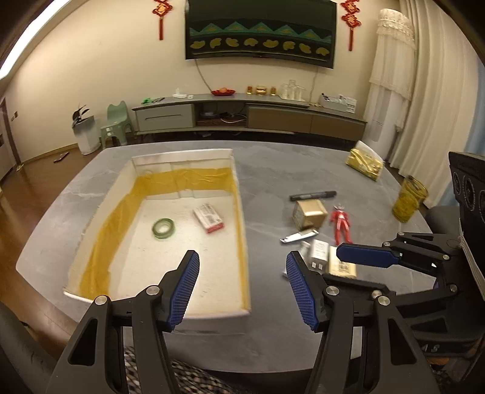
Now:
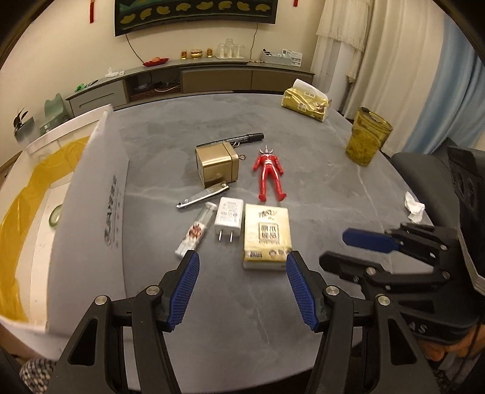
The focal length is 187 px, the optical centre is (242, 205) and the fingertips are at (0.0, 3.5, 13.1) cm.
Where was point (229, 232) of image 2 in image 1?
[318, 263]
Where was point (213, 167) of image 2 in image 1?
[310, 217]
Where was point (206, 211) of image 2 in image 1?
[303, 247]
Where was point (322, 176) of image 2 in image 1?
[375, 229]
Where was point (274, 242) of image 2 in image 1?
[347, 272]
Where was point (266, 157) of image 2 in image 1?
[340, 213]
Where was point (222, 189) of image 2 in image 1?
[314, 234]
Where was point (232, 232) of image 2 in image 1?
[320, 263]
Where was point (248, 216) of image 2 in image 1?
[331, 254]
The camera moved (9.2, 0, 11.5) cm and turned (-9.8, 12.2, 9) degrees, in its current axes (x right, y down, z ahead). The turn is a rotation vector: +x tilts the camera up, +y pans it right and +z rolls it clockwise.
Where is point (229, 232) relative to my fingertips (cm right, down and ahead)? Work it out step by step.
Same point in image 1: (318, 263)
Lens distortion: too large to triangulate
Depth ~ 21.8 cm
Right of the camera = (x - centre x) * depth / focal length = (229 - 242) * 21.8 / 187 = -1.5 cm
Down from the camera = (y - centre y) * depth / focal length = (232 - 205) * 21.8 / 187 = 3.1 cm
Offset = (right, down, depth) - fingertips = (-1.5, 3.1, 21.8) - (0.0, 3.5, 13.1) = (-1.5, -0.4, 8.7) cm
Would closing now pinch that exact spot? no
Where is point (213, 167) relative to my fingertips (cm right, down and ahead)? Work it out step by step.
Same point in image 1: (310, 217)
Lens distortion: too large to triangulate
Depth ~ 24.4 cm
Right of the camera ~ -3.9 cm
Down from the camera ~ -5.1 cm
Offset = (right, down, depth) - fingertips = (-3.9, -5.1, 24.4) - (0.0, 3.5, 13.1) = (-3.9, -8.6, 11.3) cm
Would closing now pinch that exact spot? no
